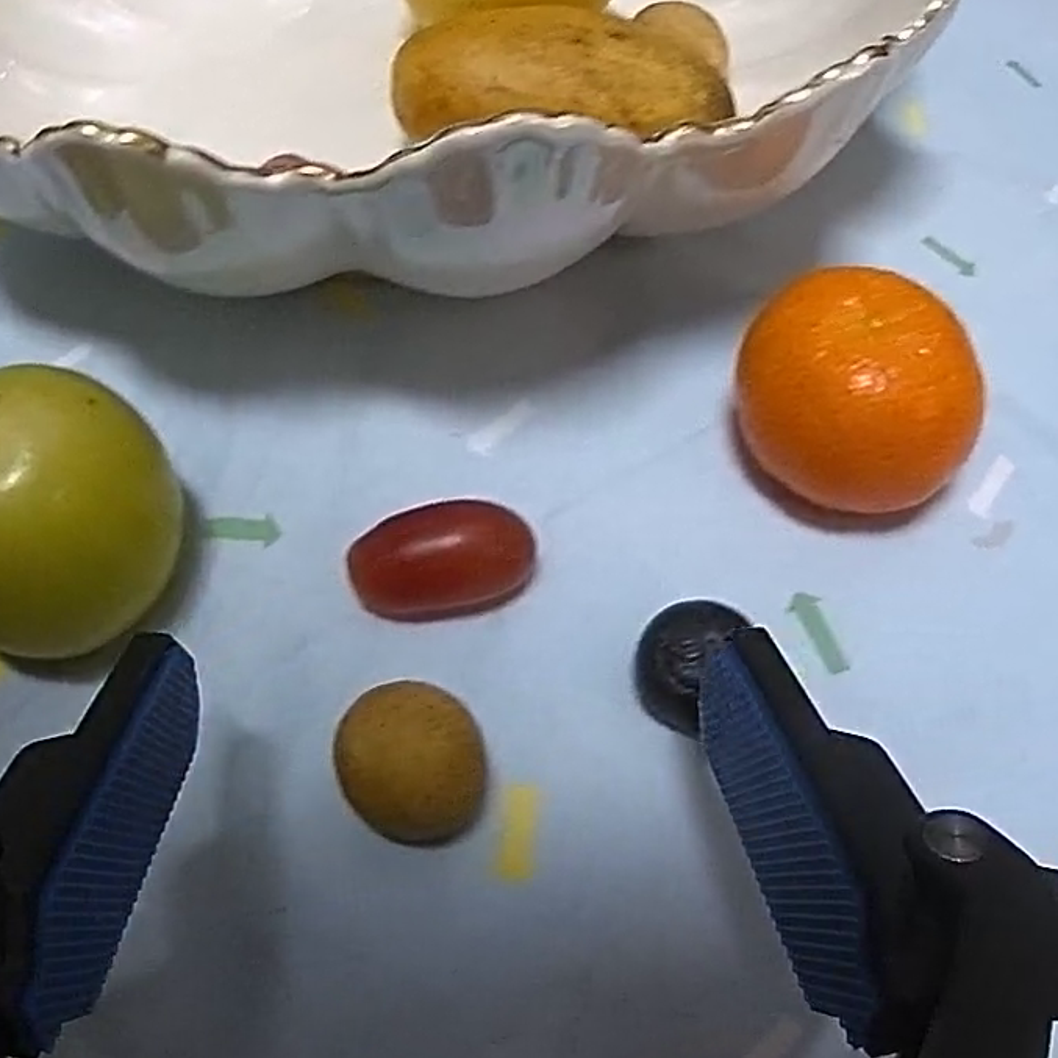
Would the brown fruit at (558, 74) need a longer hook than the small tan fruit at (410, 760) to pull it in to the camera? yes
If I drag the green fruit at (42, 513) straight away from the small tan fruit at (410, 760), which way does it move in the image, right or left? left
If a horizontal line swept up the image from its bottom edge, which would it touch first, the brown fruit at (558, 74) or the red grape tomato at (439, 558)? the red grape tomato
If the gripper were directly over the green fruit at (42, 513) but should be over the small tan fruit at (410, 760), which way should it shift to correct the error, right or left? right
